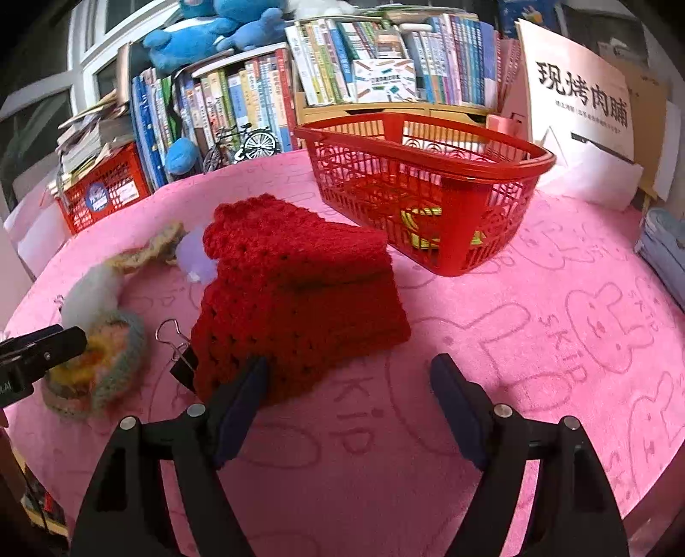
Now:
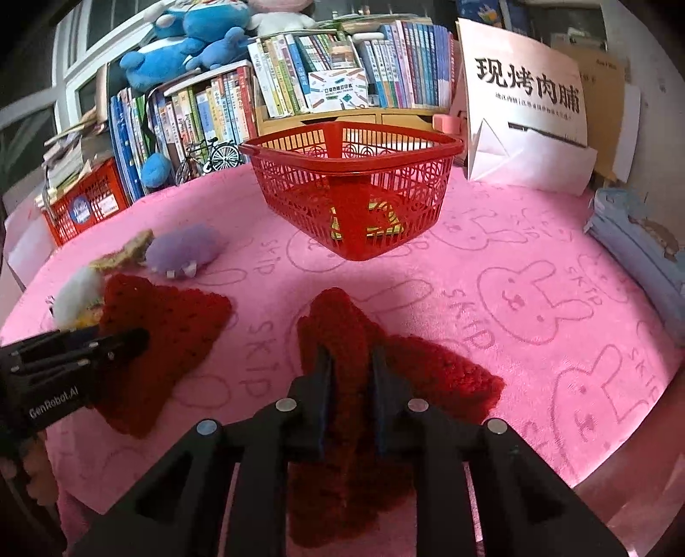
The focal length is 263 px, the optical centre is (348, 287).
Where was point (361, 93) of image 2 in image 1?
[409, 86]
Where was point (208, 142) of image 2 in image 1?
[240, 128]
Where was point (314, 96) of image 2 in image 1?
[359, 85]
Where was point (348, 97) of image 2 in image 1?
[395, 89]
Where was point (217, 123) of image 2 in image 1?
[251, 108]
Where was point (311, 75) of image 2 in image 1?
[357, 63]
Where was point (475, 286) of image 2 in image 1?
[564, 312]
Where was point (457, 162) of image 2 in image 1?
hidden
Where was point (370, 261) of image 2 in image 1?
[462, 277]
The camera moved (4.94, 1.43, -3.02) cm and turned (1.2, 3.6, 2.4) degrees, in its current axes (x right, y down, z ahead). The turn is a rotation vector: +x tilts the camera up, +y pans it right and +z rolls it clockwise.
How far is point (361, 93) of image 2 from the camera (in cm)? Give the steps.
In image 1: (409, 86)
Lens distortion: too large to triangulate
Depth ≈ 42.7 cm
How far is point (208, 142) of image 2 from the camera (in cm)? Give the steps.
In image 1: (240, 128)
Lens distortion: too large to triangulate
Depth ≈ 46.2 cm
